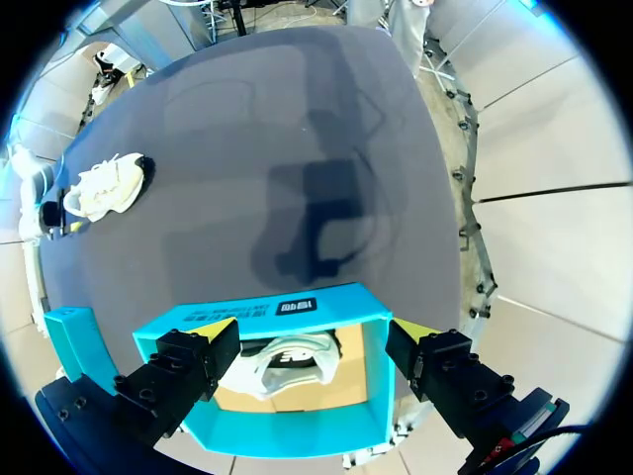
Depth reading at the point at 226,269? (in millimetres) about 346 millimetres
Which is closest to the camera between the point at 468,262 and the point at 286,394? the point at 286,394
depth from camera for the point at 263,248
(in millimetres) about 348 millimetres
